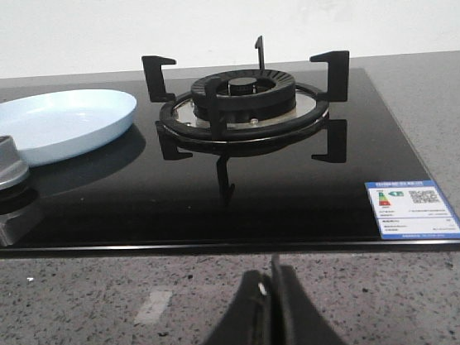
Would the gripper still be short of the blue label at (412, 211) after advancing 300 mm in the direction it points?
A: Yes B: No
B
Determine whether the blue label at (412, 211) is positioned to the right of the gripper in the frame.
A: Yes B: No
A
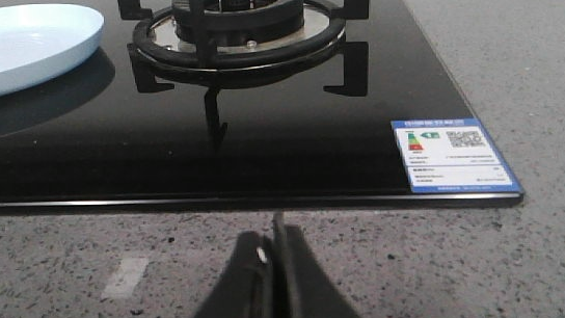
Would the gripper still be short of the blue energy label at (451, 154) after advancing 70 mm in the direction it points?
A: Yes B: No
A
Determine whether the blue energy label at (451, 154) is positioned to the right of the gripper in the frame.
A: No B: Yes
B
